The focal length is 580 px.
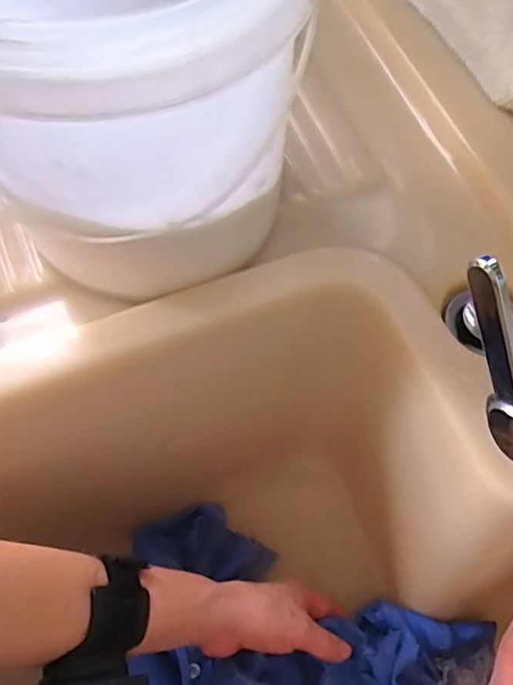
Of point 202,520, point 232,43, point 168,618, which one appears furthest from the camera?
point 202,520

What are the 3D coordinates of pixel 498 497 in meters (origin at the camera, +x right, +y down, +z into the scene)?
(0.143, 0.094, 0.309)

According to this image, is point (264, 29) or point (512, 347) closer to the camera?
point (512, 347)

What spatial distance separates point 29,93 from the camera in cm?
26.8

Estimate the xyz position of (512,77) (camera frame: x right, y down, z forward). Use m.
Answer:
(0.194, -0.185, 0.447)

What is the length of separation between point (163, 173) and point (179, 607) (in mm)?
249

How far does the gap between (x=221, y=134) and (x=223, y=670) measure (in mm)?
349

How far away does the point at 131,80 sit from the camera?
264 millimetres

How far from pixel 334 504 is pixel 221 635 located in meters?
0.204

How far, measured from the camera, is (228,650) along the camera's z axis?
1.245ft

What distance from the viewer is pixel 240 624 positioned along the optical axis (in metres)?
0.365

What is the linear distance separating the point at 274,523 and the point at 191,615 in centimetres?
20.6

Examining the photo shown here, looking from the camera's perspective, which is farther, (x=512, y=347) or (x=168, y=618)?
(x=168, y=618)

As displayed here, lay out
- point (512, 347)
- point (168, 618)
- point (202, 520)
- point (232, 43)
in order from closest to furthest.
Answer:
point (512, 347)
point (232, 43)
point (168, 618)
point (202, 520)

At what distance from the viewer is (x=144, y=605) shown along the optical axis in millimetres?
335

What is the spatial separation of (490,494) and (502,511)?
0.015 metres

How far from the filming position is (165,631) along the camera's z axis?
34.5cm

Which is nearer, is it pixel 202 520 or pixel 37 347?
pixel 37 347

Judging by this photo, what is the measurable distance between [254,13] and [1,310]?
9.54 inches

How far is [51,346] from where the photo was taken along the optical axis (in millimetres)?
409

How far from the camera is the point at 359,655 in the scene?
1.385 feet

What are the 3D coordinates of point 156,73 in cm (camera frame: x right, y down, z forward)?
(-3.6, -10.0, 26.3)

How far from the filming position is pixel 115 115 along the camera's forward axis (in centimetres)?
27.1
